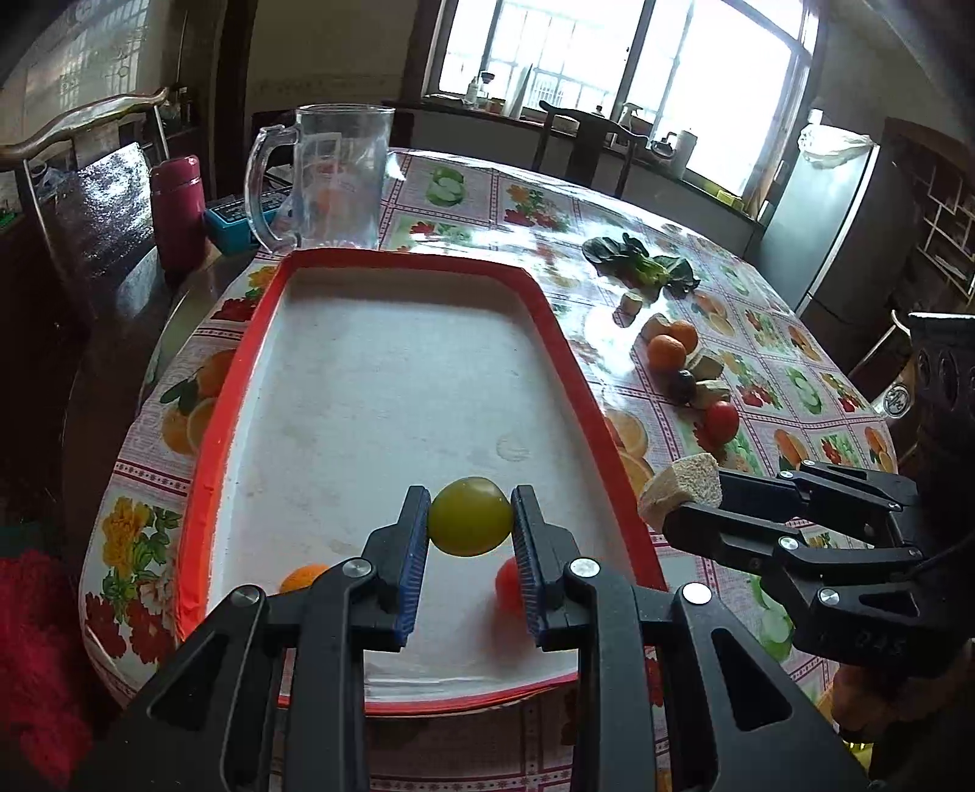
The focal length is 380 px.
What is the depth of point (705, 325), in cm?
40.2
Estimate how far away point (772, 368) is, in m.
0.38
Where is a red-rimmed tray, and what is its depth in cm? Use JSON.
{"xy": [377, 375], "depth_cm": 23.2}
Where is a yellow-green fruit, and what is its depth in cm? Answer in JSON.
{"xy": [468, 521], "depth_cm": 10.8}
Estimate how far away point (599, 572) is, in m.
0.08
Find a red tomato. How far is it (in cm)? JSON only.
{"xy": [719, 416], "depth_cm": 25.0}
